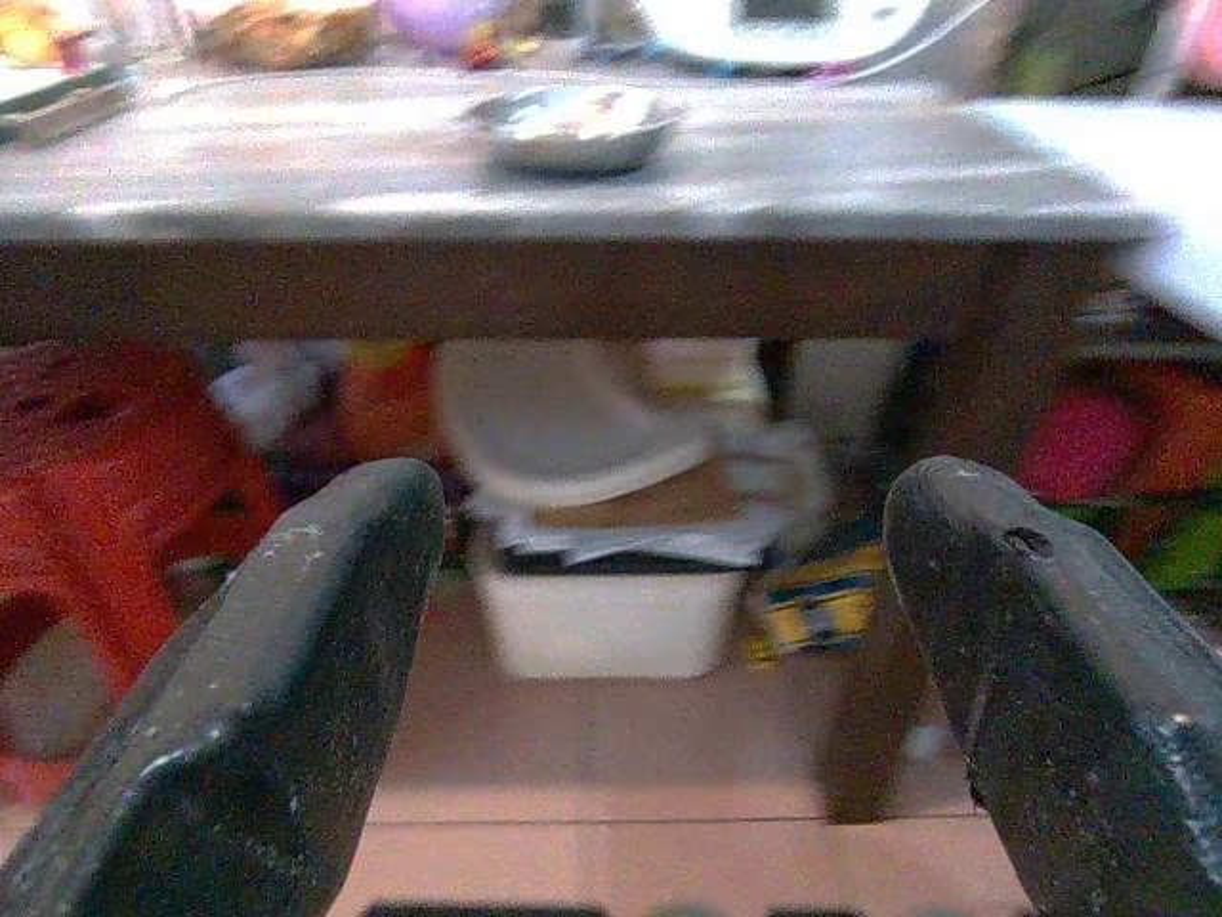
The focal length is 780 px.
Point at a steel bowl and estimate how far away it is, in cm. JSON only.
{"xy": [571, 125], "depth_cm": 46.9}
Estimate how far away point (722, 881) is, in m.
0.82
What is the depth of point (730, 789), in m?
0.89
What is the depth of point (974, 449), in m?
0.53
